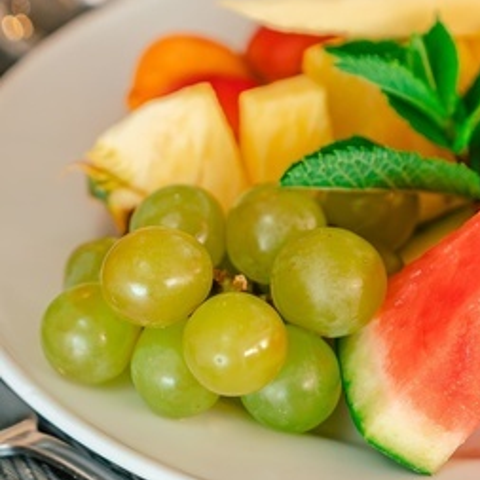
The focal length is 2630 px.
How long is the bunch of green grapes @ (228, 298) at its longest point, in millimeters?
about 86 mm
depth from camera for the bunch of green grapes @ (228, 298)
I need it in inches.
about 24.2 in
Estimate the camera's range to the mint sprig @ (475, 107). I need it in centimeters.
about 68.4 cm
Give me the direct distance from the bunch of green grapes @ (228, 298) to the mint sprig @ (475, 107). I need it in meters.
about 0.102 m
